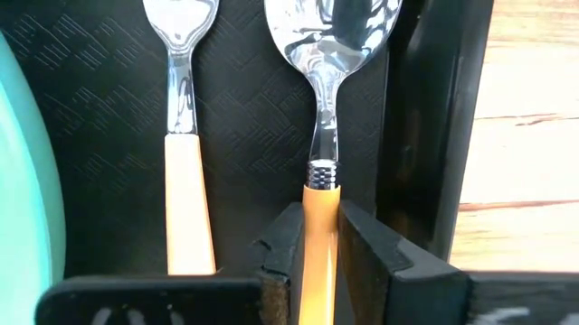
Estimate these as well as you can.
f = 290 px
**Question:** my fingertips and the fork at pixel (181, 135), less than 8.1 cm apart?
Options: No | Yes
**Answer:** Yes

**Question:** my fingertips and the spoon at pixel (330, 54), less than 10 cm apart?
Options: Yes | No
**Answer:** Yes

